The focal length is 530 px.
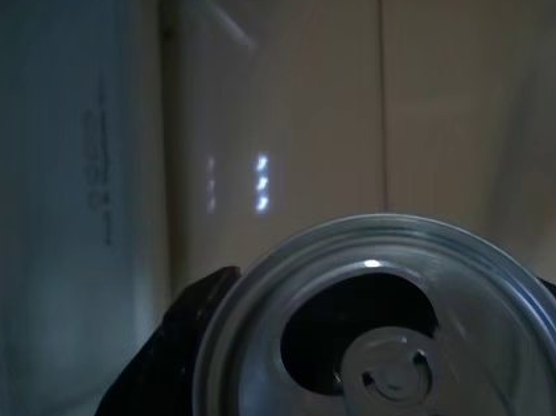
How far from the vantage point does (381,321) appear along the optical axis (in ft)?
0.245

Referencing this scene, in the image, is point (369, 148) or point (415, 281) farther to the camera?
point (369, 148)

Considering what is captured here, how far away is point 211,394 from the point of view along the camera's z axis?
6.8 centimetres

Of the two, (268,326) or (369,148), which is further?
(369,148)

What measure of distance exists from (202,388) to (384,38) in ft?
1.929

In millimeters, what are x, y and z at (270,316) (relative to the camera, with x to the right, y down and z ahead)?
(-1, 15, 75)

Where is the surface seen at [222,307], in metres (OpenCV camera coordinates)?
(-0.008, 0.014, 0.075)

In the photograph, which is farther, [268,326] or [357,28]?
[357,28]

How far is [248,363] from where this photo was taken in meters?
0.071

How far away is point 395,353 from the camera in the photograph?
0.227 ft

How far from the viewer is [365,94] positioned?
0.601m

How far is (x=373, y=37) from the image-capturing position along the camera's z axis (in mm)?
602

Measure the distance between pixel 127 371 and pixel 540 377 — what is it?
0.181 feet

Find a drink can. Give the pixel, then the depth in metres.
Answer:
[402,379], 0.067 metres

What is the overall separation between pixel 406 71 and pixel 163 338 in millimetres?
569

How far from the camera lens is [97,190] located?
53.9cm

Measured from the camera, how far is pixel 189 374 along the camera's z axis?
0.070 meters

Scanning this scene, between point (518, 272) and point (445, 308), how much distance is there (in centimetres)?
1.2
